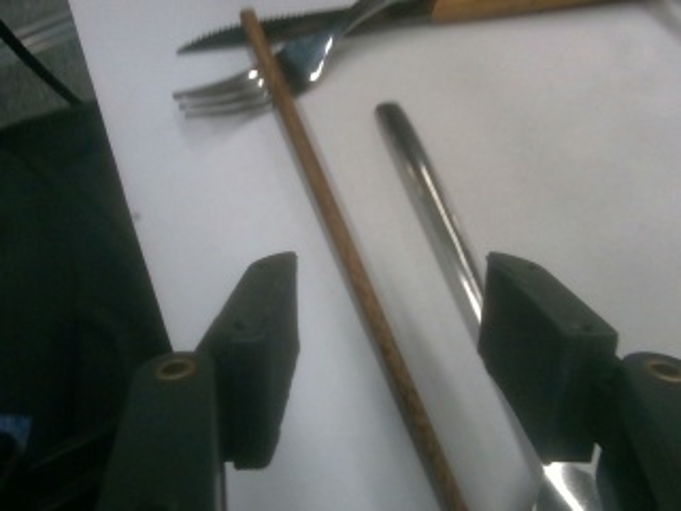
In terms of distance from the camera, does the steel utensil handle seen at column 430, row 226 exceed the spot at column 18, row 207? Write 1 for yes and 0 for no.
0

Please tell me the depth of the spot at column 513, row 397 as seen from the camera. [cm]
8.5 centimetres

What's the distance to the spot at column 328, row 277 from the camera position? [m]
0.152 metres

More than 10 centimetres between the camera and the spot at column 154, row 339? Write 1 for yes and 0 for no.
1

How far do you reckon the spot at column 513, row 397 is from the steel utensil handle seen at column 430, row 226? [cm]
8.0 centimetres

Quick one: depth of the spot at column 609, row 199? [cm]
15.5 centimetres

